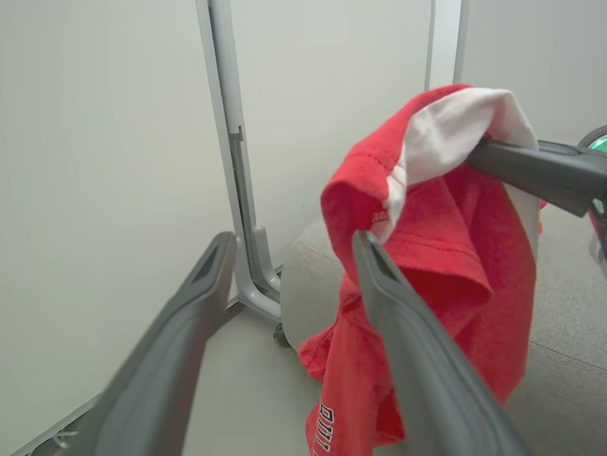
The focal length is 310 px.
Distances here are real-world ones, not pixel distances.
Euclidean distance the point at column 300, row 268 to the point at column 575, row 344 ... 0.367 m
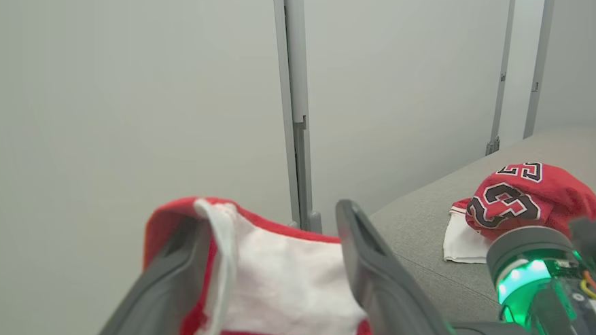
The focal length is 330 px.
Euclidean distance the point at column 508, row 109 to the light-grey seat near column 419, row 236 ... 1.244 m
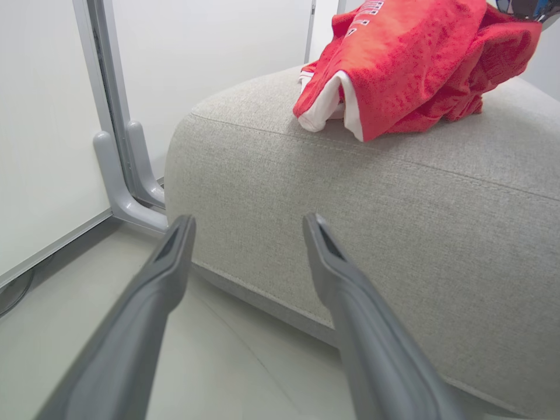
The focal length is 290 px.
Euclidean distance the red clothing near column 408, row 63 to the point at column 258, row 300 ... 0.339 m
